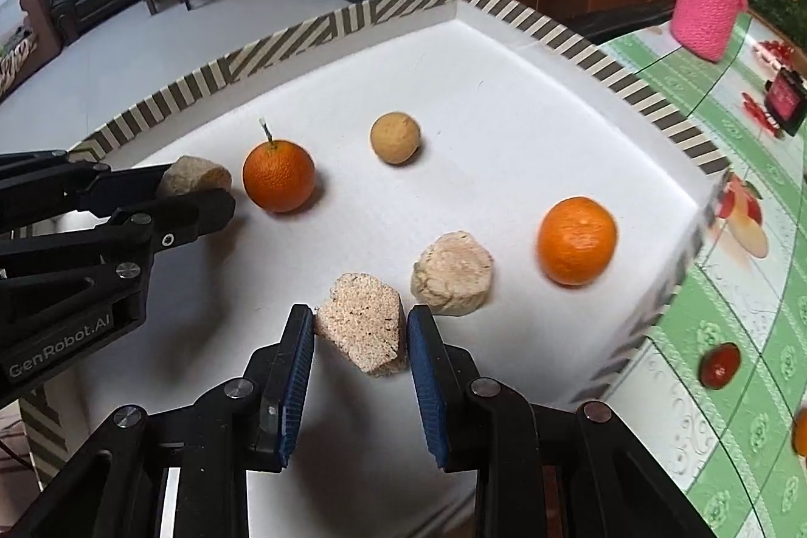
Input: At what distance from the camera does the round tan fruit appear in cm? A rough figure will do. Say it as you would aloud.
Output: sixteen centimetres
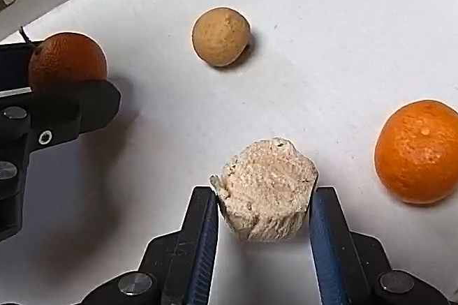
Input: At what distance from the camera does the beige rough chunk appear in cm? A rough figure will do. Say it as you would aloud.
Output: twelve centimetres
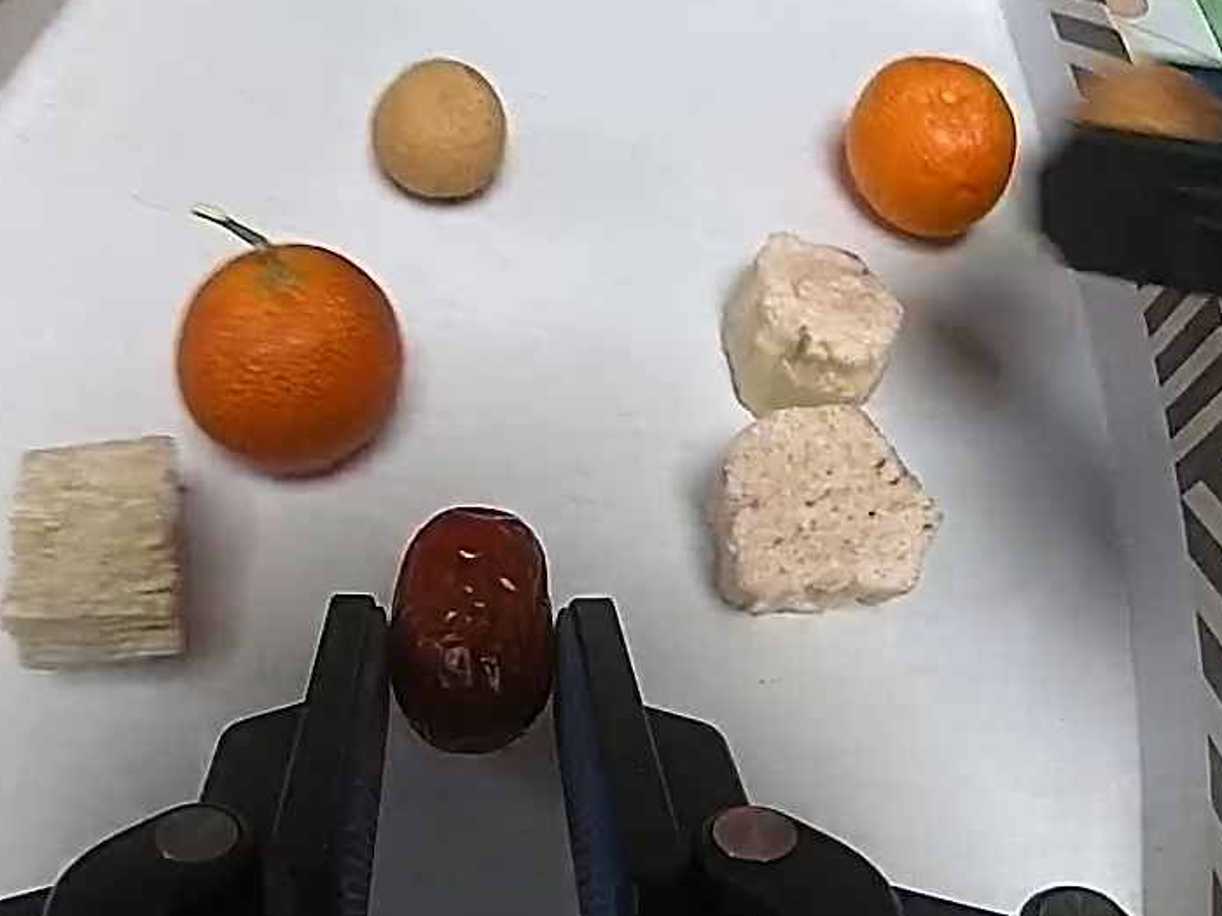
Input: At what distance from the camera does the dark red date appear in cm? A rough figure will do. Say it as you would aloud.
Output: twelve centimetres
